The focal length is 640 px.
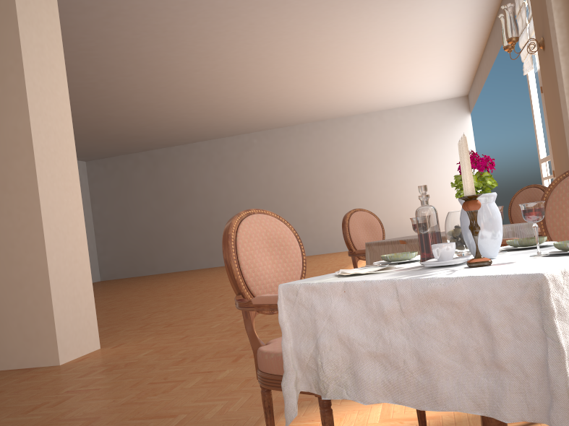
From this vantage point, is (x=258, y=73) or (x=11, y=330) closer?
(x=11, y=330)

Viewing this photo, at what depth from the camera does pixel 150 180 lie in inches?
811

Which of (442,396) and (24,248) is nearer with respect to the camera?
(442,396)

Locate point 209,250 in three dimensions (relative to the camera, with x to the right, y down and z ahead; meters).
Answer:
(-2.38, 1.20, 20.18)

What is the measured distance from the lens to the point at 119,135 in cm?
1724

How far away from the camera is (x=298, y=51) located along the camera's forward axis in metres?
11.5

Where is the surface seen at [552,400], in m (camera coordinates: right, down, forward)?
(0.53, 0.37, 1.27)

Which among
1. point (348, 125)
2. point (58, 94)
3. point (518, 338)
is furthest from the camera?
point (348, 125)

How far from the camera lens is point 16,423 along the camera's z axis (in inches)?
132

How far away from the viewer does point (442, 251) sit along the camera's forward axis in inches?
66.8

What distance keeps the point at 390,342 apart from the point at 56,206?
4360 millimetres

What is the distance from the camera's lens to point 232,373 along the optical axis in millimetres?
3931

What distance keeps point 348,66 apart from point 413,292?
12.1m

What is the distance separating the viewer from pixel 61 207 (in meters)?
5.39

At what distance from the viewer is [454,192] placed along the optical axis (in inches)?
732

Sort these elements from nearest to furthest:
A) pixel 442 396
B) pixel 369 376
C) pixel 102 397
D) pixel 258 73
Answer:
pixel 442 396 → pixel 369 376 → pixel 102 397 → pixel 258 73

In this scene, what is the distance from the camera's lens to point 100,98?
42.4 ft

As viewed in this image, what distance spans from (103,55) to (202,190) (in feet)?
33.6

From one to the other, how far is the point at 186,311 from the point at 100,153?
13105 mm

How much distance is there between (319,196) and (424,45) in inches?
306

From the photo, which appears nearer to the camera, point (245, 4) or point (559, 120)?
point (559, 120)

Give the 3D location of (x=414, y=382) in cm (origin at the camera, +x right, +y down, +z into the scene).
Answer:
(31, 40, 152)

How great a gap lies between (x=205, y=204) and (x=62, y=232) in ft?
48.8
